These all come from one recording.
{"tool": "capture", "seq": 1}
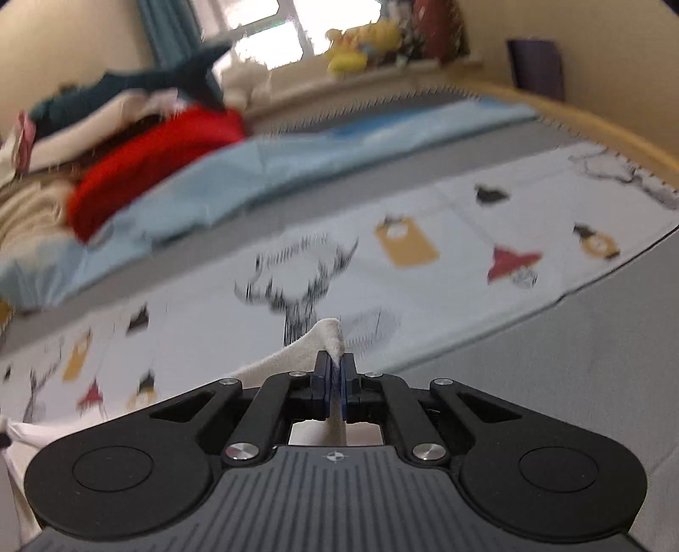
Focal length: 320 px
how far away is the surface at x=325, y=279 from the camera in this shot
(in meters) about 0.400 metres
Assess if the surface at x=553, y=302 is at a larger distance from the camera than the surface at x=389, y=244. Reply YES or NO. NO
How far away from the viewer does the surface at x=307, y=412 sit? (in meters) about 0.092 metres
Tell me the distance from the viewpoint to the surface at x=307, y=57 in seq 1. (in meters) about 1.633 metres
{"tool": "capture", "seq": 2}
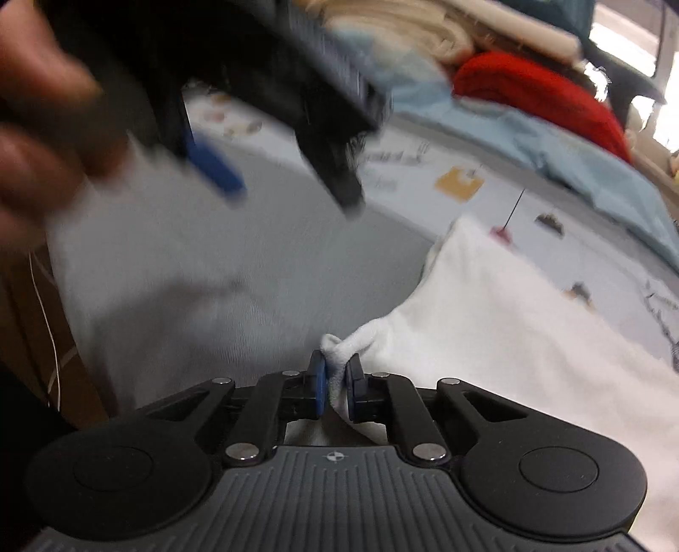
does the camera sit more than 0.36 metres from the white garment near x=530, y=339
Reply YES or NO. NO
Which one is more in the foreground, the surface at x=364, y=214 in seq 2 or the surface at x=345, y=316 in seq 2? the surface at x=345, y=316 in seq 2
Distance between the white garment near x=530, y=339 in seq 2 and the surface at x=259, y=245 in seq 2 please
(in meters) about 0.269 metres
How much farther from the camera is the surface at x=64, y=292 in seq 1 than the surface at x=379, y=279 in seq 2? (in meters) 0.398 metres
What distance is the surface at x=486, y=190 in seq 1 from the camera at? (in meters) about 0.448 metres
